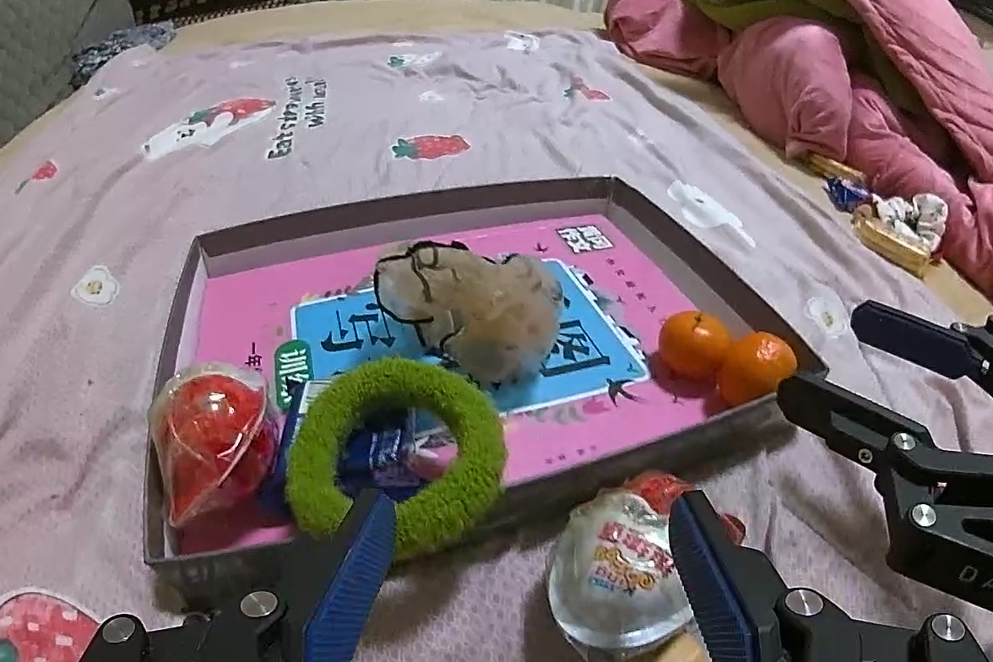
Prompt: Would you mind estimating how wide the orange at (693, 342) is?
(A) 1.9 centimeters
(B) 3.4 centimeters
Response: (B) 3.4 centimeters

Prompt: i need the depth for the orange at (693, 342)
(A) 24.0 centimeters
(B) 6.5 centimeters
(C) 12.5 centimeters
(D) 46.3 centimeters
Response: (A) 24.0 centimeters

